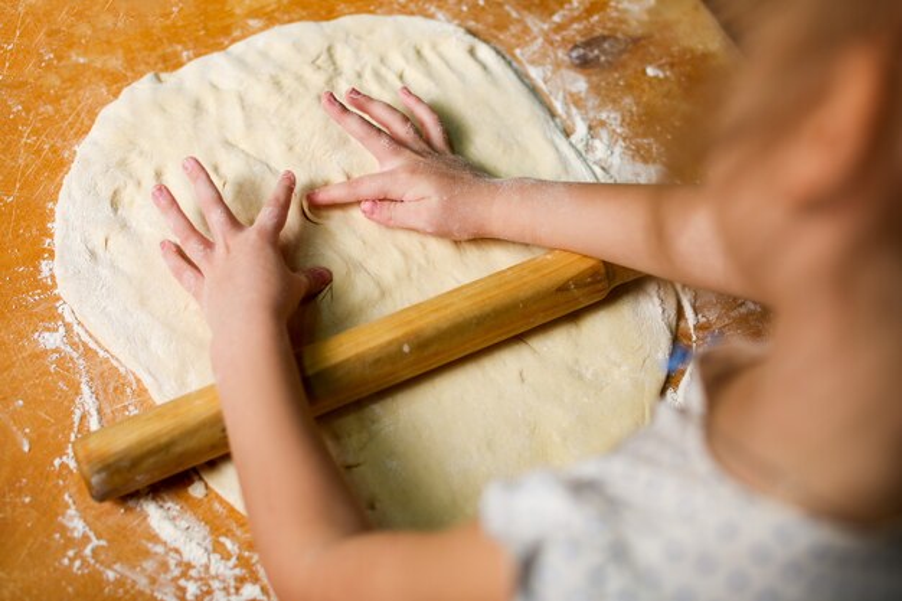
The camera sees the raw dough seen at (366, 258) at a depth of 0.926 m.
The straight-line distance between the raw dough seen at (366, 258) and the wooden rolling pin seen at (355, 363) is 0.117 m.
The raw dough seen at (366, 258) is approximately 0.433 m in width.
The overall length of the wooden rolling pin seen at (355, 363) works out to 0.374 m.
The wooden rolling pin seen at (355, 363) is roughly 0.042 m across.
